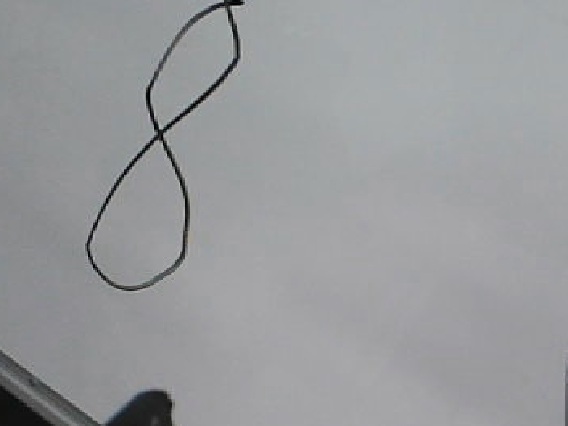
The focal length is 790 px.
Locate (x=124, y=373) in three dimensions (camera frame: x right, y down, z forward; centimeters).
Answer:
(-8.9, 9.1, 45.7)

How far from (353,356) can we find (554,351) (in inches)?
3.84

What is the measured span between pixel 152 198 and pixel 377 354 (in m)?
0.153

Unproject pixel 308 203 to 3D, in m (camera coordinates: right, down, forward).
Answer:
(0.012, -0.005, 0.396)

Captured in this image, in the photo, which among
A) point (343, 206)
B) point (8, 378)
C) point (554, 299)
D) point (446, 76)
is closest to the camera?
point (554, 299)

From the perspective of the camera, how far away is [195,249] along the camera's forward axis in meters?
0.430

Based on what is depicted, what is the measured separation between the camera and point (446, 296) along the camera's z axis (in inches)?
14.14

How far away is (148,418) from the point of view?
103mm

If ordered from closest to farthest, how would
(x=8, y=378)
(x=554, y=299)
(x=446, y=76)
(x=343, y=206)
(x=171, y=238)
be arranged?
(x=554, y=299) < (x=446, y=76) < (x=343, y=206) < (x=171, y=238) < (x=8, y=378)

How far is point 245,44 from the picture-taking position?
412 mm

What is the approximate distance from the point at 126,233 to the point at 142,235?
1.1 centimetres

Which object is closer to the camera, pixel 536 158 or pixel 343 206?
pixel 536 158

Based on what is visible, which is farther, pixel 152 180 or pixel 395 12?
pixel 152 180

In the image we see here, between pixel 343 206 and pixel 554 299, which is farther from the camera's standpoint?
pixel 343 206

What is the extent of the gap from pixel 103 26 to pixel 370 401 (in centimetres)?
25.1

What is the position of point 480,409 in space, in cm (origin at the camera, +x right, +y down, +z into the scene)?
(8.9, 8.9, 35.3)

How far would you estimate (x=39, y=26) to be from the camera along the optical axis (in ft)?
1.563

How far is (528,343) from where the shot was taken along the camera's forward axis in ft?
1.119

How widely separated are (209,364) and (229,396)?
0.066ft

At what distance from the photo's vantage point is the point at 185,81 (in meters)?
0.430

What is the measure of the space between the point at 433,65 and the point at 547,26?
0.176 ft

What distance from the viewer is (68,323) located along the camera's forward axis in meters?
0.475

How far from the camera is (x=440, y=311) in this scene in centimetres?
36.1
